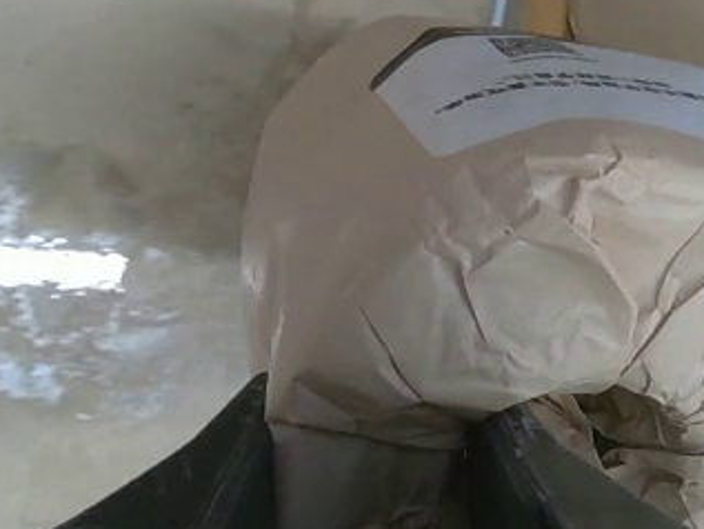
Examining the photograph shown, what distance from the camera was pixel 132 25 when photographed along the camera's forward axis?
238 millimetres

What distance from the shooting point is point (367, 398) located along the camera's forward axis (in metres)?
0.12

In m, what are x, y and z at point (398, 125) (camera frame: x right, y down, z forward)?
(0.007, -0.021, 0.133)

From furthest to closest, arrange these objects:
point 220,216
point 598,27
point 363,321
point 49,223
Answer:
point 598,27, point 220,216, point 49,223, point 363,321

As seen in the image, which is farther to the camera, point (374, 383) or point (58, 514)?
point (58, 514)

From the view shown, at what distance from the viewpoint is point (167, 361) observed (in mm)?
278

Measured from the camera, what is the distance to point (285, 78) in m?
0.27

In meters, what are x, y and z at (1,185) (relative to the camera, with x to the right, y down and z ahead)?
(-0.092, -0.021, 0.233)

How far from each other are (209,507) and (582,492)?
0.127ft

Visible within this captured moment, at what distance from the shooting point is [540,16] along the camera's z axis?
30.4 cm

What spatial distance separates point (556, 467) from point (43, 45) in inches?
7.19

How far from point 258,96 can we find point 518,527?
0.20 meters

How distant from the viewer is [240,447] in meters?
0.11

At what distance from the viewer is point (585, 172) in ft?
0.36

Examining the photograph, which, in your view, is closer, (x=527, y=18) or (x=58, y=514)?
(x=58, y=514)

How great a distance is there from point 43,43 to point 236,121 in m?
0.06

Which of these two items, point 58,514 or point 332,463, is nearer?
point 332,463

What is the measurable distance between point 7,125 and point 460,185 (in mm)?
159

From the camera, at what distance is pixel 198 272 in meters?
0.27

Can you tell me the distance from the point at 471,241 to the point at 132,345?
0.18 metres

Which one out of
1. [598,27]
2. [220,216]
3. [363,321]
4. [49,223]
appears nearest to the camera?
[363,321]

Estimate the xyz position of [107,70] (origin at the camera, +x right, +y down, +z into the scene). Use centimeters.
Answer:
(-6.5, -5.2, 23.8)

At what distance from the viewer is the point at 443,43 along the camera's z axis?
6.13 inches
